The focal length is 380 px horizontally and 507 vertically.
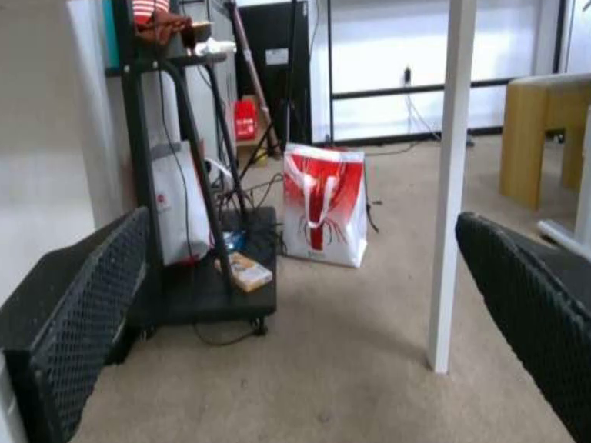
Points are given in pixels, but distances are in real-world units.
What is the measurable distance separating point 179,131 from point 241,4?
5.356 ft

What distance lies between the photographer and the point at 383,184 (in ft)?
7.075

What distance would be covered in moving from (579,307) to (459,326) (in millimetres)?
1064

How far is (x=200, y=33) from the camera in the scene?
103.0 cm

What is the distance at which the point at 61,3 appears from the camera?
30.11 inches

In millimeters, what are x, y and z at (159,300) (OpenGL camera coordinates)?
(-396, -173, -1070)

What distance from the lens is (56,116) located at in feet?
2.670

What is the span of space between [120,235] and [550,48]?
3520 millimetres

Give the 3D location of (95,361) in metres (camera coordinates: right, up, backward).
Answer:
(-0.045, -0.024, -0.082)

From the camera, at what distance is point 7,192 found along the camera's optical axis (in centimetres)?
84.7

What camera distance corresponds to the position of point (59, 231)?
0.881 metres

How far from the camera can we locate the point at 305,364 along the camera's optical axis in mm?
955

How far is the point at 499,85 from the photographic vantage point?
2937 mm

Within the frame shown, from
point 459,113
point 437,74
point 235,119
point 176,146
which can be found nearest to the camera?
point 459,113

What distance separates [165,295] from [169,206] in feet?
0.654

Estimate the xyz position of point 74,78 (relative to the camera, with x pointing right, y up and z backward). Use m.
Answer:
(-0.501, 0.242, -0.802)

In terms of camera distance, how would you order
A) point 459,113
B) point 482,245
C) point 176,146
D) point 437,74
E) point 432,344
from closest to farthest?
1. point 482,245
2. point 459,113
3. point 432,344
4. point 176,146
5. point 437,74

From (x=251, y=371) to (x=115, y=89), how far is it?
0.686m

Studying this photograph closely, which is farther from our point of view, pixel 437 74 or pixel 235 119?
pixel 437 74

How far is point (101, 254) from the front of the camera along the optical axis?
0.276 feet

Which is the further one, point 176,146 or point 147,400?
point 176,146

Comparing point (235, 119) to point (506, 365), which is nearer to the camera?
point (506, 365)

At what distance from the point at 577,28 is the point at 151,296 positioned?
303.4 centimetres
